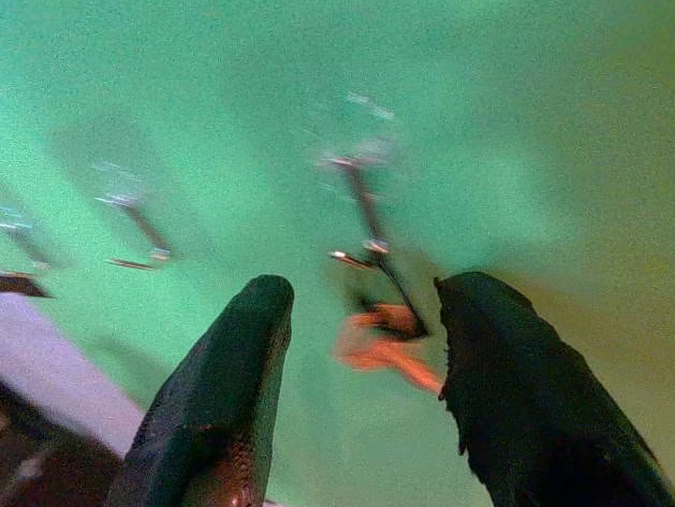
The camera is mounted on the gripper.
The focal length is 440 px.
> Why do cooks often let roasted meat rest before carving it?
Resting helps the meat hold on to its juices when it is cut.
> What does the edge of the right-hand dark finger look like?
Rough and jagged
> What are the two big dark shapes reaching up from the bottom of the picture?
They look like the fingers of the gripper.
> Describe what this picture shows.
A blurry view past two dark gripper fingers shows a green surface with a row of small metallic hook-like fittings, and an orange object near the middle one.
> Find the depth of the hook seen at x=363, y=208. (in inches)
about 4.3in
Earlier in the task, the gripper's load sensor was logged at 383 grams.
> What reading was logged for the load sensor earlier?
The load sensor reading was logged at 383 grams.
